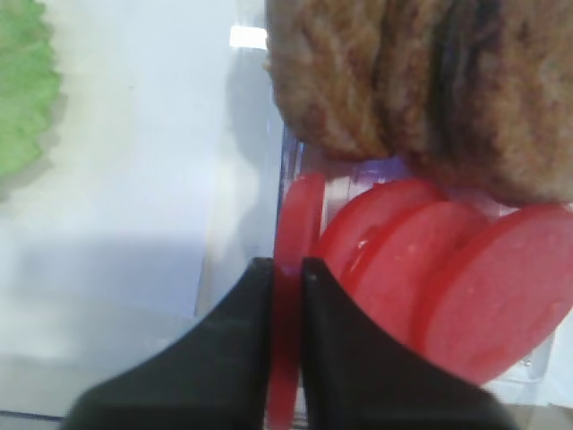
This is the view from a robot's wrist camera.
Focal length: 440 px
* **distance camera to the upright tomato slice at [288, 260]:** 11.6 cm.
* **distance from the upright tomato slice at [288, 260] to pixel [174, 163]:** 9.5 cm.
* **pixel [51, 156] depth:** 19.1 cm.
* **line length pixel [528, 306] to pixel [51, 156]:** 20.6 cm.
